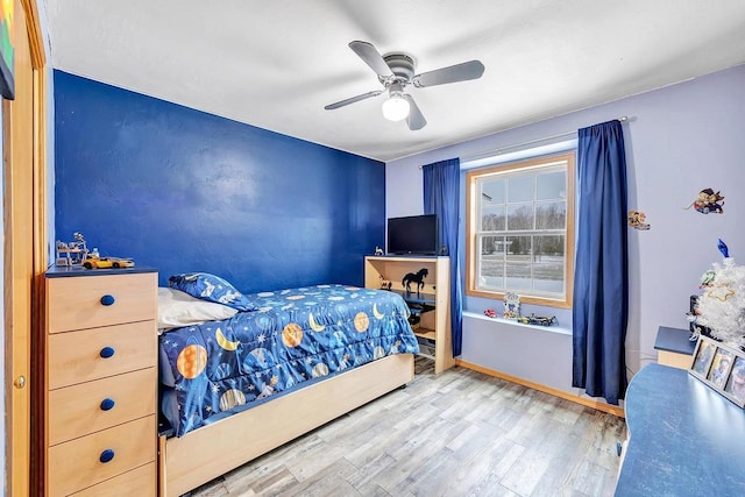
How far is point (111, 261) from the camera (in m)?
1.514
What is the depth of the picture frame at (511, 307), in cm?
318.9
